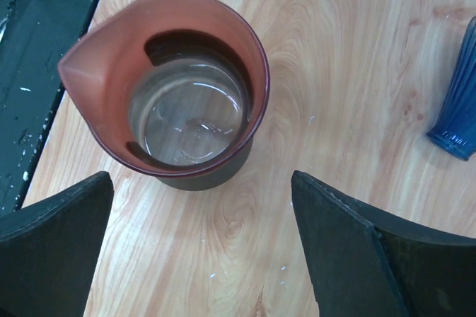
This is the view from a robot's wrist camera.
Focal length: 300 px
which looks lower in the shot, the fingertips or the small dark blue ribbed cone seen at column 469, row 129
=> the fingertips
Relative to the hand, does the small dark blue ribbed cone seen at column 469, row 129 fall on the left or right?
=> right
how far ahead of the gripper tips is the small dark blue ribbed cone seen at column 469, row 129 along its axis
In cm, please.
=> approx. 5.8 cm
